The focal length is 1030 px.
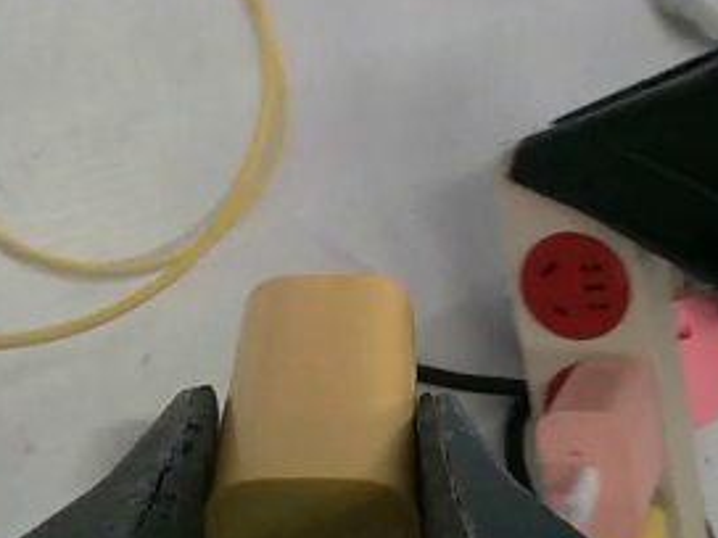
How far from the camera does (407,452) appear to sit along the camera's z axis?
0.416 ft

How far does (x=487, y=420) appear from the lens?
15.65 inches

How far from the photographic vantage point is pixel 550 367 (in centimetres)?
33.8

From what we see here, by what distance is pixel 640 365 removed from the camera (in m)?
0.33

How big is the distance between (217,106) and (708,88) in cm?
16.1

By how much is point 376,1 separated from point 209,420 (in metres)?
0.30

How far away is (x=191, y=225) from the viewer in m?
0.34

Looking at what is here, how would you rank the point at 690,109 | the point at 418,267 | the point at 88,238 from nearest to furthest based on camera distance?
1. the point at 690,109
2. the point at 88,238
3. the point at 418,267

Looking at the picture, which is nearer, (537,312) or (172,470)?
(172,470)

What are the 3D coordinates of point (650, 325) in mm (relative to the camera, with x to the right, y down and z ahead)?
(93, 18, 325)

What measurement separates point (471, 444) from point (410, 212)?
0.28 metres

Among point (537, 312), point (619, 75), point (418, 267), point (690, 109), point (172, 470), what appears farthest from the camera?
point (619, 75)

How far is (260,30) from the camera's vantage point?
36.5 centimetres

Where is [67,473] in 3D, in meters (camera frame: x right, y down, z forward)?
(-0.083, 0.058, 0.296)

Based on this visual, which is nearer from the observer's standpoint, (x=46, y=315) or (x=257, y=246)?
(x=46, y=315)

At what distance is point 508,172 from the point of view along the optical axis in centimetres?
32.5

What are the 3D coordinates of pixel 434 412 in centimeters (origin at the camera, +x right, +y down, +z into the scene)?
(0.9, 1.8, 12.9)

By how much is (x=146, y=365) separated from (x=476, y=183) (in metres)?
0.17

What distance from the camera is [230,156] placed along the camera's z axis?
349mm

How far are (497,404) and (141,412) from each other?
0.492ft

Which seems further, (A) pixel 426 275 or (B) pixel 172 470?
(A) pixel 426 275

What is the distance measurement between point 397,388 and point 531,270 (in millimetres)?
204

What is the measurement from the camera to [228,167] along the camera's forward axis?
348 millimetres
